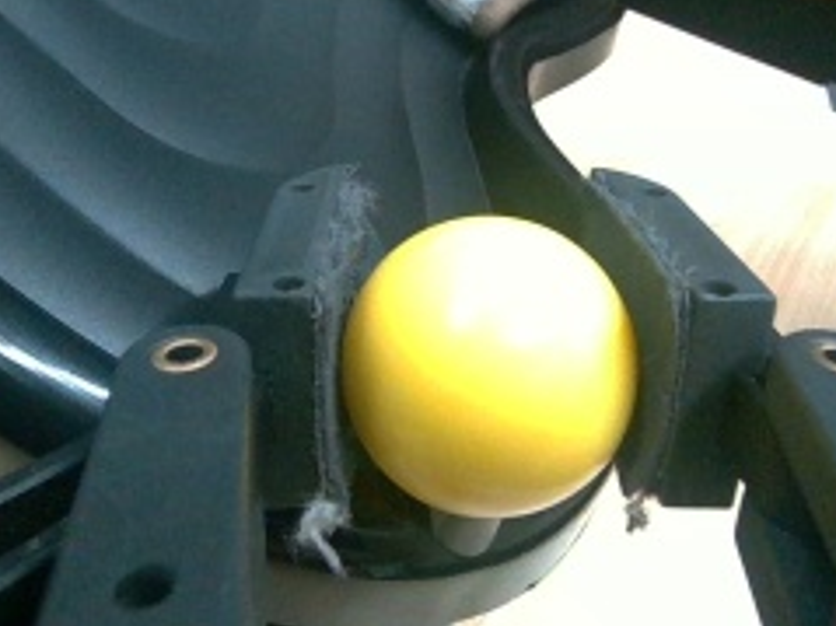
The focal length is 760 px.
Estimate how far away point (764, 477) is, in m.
0.071
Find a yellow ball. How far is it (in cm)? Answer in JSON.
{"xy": [487, 365], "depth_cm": 7.1}
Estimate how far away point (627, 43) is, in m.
0.521
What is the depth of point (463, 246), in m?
0.080
